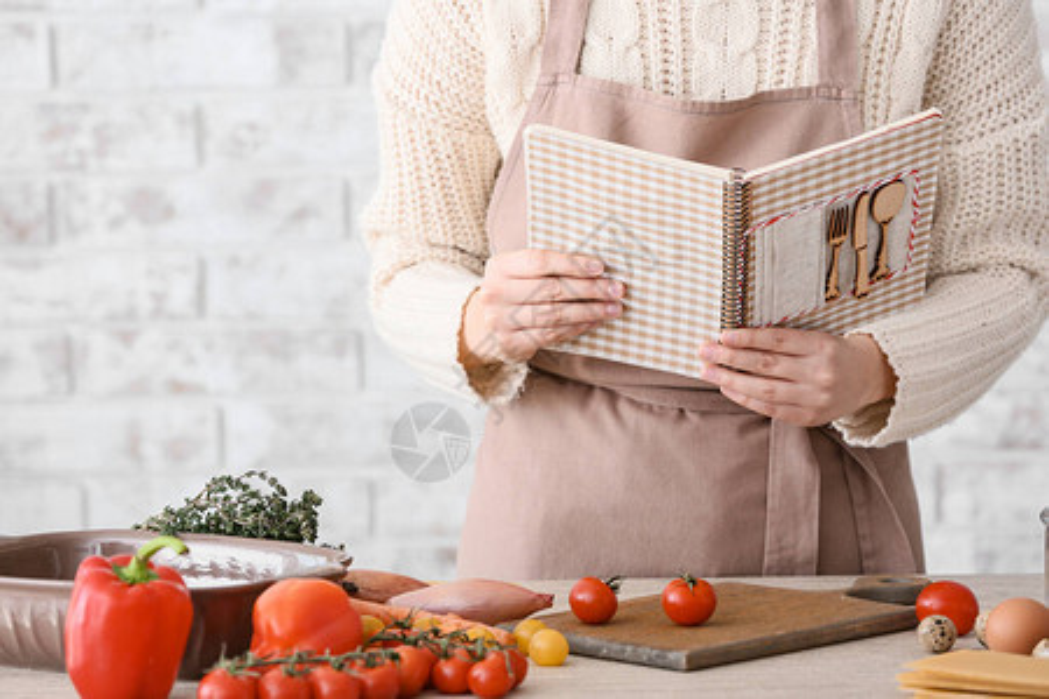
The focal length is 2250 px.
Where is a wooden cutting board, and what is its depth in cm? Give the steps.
Pixel: (744, 625)
Opposite edges: (548, 625), (912, 606)
Apparent span = √((912 − 548)² + (625 − 606)²) = 364 px
Physical span ≈ 27.4 cm
Depth = focal length × physical span / apparent span = 2250 × 27.4 / 364 = 169.4 cm
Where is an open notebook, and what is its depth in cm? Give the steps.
Pixel: (740, 236)
Opposite edges: (530, 245), (931, 222)
Apparent span = √((931 − 530)² + (245 − 222)²) = 402 px
Physical span ≈ 34.2 cm
Depth = focal length × physical span / apparent span = 2250 × 34.2 / 402 = 191.4 cm
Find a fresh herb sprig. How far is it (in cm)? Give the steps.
Pixel: (243, 511)
Opposite edges: (136, 525), (322, 502)
Apparent span = √((322 − 136)² + (525 − 502)²) = 187 px
Physical span ≈ 15.4 cm
Depth = focal length × physical span / apparent span = 2250 × 15.4 / 187 = 185.3 cm
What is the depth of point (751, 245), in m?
1.868
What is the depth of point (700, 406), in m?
2.059
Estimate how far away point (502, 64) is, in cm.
209.3
